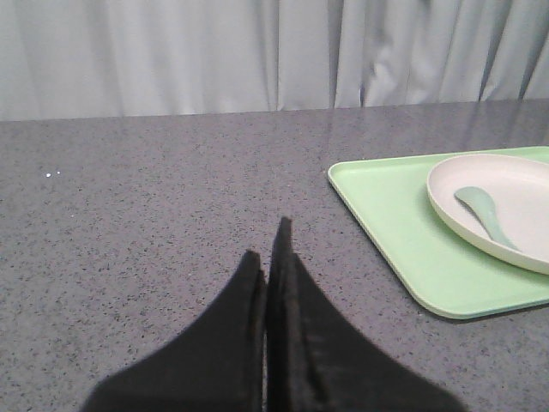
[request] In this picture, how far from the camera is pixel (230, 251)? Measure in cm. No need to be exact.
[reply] Around 41 centimeters.
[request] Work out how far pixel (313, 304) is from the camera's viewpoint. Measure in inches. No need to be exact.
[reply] That's 3 inches.
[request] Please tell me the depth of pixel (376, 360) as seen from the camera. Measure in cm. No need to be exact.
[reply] Around 7 centimeters.
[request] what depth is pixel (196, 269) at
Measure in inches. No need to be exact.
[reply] About 15 inches from the camera.
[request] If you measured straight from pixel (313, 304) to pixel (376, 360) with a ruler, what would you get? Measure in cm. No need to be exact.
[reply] About 2 centimeters.
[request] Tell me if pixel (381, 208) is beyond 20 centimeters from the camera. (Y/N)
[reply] Y
